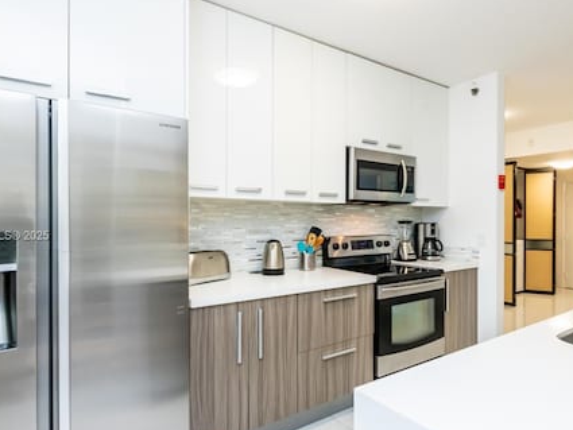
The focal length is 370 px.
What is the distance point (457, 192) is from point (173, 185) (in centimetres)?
267

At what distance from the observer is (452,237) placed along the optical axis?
3.36 metres

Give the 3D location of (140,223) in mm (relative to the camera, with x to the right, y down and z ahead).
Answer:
(-564, 36, 1504)

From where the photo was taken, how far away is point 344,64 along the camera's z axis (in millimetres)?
2737

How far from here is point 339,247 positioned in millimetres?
2857

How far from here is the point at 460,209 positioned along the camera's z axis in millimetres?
3298

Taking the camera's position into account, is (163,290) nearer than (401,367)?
Yes

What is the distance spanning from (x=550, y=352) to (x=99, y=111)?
1708 millimetres

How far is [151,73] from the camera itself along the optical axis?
67.2 inches

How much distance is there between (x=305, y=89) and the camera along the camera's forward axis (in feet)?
8.30

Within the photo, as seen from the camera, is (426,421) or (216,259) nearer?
(426,421)

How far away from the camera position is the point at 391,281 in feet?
7.92

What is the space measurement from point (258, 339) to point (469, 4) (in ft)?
7.23

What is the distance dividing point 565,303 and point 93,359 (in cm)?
653

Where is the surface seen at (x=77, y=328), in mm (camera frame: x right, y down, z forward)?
(-749, 413, 1379)

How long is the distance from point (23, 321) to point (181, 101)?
107cm

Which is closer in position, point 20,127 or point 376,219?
point 20,127

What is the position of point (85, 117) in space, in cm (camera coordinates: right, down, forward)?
(-72, -35, 142)

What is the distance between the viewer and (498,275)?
2982mm

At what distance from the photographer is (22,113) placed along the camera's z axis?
1329mm

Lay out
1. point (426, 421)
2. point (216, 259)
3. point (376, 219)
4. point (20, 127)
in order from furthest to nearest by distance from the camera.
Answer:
point (376, 219), point (216, 259), point (20, 127), point (426, 421)

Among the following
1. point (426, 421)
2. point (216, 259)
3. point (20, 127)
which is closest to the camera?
point (426, 421)

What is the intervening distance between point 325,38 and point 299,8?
380mm
